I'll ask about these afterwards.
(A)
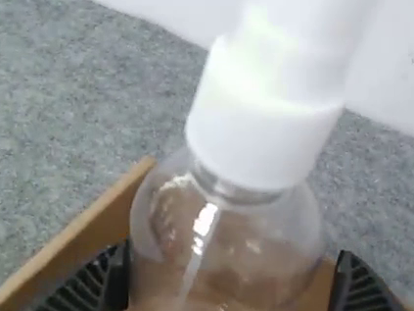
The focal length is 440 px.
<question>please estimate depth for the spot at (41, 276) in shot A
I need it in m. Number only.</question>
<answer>0.151</answer>
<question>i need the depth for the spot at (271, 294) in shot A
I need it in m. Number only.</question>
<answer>0.101</answer>
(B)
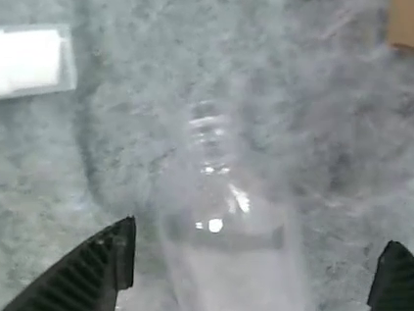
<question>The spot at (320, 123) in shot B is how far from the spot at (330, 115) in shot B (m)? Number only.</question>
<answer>0.004</answer>
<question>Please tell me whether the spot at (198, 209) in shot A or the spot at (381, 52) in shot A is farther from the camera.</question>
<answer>spot at (381, 52) in shot A</answer>
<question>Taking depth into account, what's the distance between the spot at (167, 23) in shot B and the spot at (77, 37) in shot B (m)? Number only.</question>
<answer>0.028</answer>
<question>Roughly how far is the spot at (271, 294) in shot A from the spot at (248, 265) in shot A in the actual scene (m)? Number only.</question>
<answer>0.011</answer>
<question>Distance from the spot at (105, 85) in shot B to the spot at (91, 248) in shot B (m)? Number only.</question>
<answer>0.052</answer>
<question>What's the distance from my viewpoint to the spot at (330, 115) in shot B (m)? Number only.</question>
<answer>0.157</answer>
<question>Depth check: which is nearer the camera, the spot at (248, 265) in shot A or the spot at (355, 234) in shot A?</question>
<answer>spot at (248, 265) in shot A</answer>
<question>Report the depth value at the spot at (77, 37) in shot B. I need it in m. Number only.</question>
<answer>0.132</answer>
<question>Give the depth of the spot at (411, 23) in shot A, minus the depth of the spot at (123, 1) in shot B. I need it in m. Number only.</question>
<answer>0.095</answer>
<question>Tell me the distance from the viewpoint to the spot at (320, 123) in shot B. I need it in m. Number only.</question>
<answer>0.157</answer>
